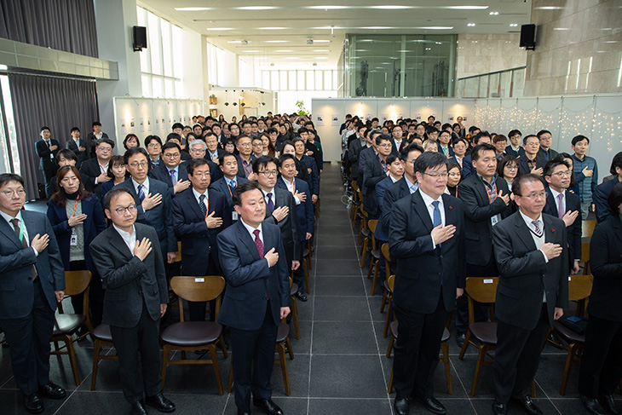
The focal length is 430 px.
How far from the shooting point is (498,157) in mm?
6547

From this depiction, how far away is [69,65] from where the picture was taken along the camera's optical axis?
968cm

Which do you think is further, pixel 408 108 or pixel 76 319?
pixel 408 108

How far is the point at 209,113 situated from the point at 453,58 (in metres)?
11.9

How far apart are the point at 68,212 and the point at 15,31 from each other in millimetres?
7534

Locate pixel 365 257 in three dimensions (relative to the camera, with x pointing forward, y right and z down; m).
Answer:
(6.59, 0.83, 0.77)

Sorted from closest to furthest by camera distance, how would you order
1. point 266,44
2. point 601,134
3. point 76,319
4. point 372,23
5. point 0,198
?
point 0,198 < point 76,319 < point 601,134 < point 372,23 < point 266,44

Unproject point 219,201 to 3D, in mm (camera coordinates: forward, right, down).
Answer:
(4137, -884, -58)

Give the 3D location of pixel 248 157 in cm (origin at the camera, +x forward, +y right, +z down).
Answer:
(572, -84, -67)

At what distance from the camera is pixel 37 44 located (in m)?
10.0

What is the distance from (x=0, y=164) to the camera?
30.5 feet

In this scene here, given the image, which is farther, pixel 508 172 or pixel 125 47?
pixel 125 47

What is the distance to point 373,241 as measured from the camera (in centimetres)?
539

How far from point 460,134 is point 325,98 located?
22.3 feet

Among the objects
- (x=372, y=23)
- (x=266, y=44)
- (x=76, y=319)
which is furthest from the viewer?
(x=266, y=44)

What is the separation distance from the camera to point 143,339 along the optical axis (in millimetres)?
3070

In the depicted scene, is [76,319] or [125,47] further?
[125,47]

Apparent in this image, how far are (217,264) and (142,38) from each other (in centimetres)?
1055

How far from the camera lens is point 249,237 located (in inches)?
113

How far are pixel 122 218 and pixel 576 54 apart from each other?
11.1 m

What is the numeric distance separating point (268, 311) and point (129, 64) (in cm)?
1158

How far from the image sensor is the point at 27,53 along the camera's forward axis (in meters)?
8.23

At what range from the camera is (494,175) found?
404 cm
